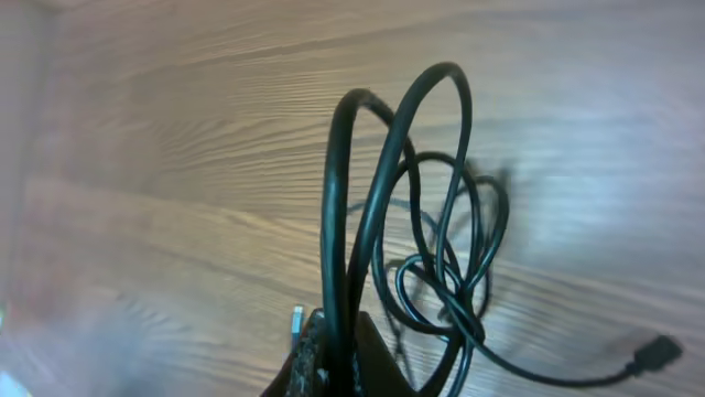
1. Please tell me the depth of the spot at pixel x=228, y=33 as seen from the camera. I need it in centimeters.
Somewhere near 50.2 cm.
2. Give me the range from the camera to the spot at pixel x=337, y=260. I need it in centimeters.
About 8.3 cm.
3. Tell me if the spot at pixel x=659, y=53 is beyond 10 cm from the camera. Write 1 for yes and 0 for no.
1
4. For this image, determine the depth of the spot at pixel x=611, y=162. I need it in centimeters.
Approximately 26.5 cm.
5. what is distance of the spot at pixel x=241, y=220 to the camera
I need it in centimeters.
It's 45.3 cm away.
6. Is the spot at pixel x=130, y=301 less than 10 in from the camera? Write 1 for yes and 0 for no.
0
